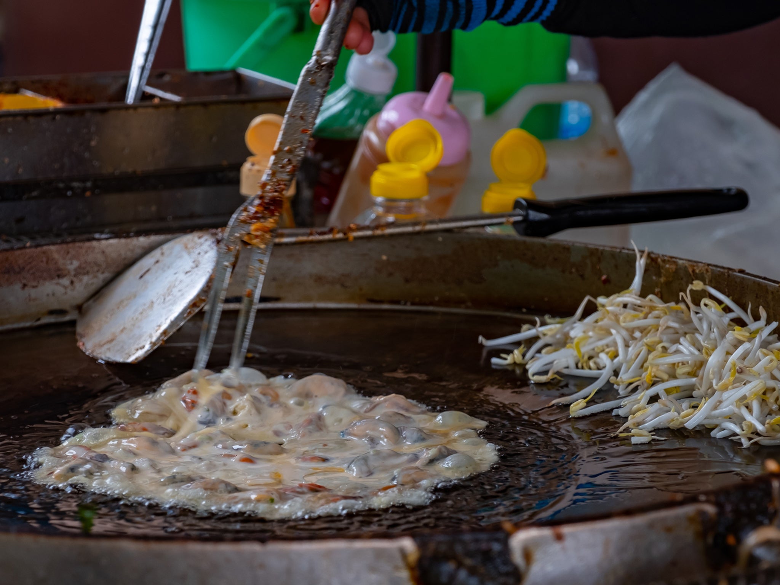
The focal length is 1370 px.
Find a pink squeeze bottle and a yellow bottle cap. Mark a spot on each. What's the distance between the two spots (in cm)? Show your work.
Pink squeeze bottle: at (378, 154), depth ≈ 88.5 cm
Yellow bottle cap: at (514, 170), depth ≈ 80.8 cm
Gap across the image ≈ 8.3 cm
Depth gap = 88.5 − 80.8 = 7.7 cm
Straight-line distance = √(gap across the image² + depth gap²) = √(8.3² + 7.7²) = 11.3 cm
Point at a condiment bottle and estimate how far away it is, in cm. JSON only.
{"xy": [345, 126], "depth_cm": 96.3}
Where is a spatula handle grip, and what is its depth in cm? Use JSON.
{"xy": [626, 208], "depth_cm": 71.9}
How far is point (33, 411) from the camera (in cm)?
63.0
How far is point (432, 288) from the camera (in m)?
0.75
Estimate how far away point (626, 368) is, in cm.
65.6
